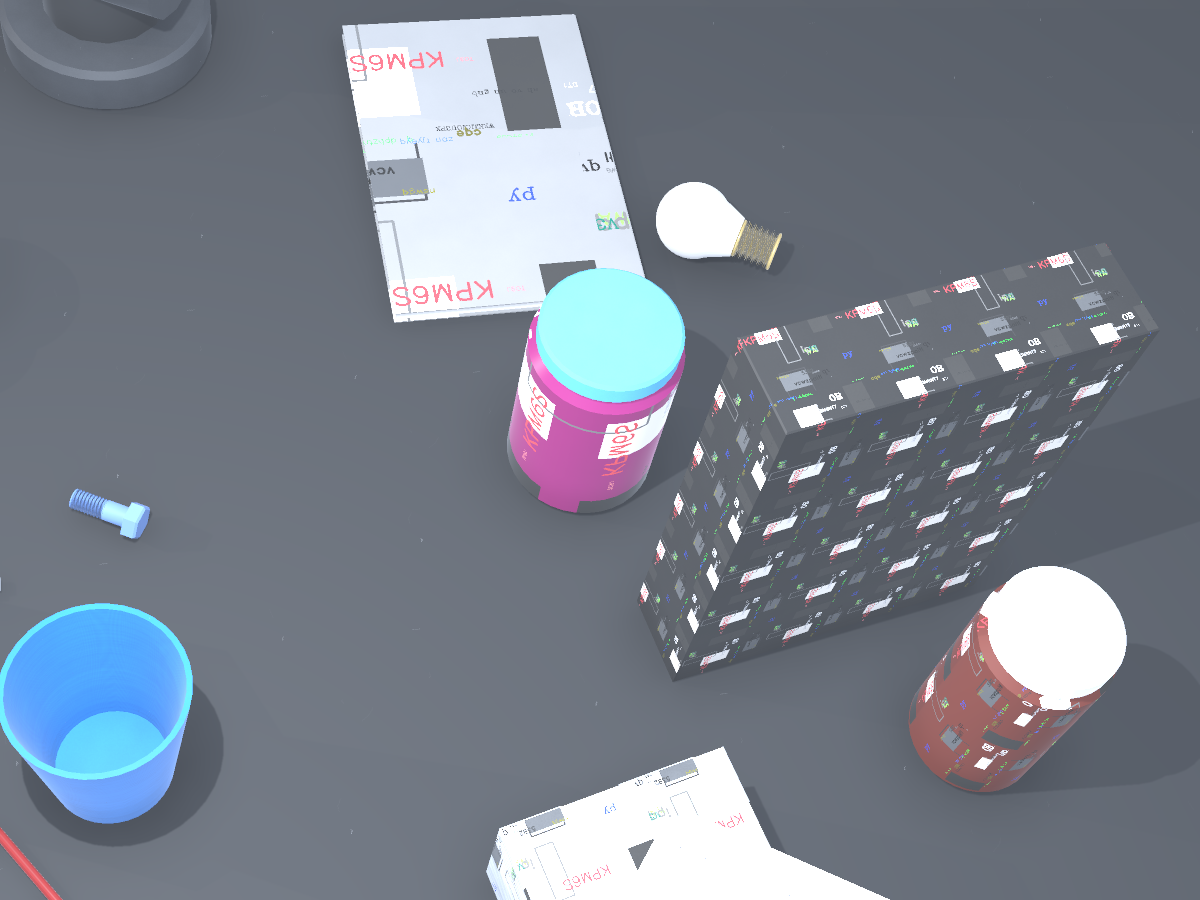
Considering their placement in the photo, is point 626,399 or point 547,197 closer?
point 626,399

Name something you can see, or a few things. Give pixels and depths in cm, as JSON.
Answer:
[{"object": "bolt", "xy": [112, 512], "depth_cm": 100.9}, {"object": "bulb", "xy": [709, 226], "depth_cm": 114.2}]

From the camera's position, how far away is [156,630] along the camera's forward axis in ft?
2.914

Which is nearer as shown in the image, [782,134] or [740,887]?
[740,887]

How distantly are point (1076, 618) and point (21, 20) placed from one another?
2.448 ft

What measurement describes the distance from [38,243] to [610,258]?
1.163ft

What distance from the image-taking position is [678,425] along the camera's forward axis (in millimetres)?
1112

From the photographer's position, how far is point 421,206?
115.5cm

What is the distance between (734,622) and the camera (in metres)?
0.976

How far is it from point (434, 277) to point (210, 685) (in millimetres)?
298

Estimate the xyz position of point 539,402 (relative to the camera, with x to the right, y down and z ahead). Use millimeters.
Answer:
(-33, -26, 990)

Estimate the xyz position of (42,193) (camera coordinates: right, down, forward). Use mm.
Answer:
(-348, -160, 1129)

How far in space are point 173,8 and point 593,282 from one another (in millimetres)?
357

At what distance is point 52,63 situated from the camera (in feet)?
3.737

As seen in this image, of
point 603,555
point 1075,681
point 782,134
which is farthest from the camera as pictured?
point 782,134

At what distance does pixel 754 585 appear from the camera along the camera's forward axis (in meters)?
0.938

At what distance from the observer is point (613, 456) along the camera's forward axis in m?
1.010

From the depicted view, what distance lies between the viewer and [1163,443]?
3.805 ft
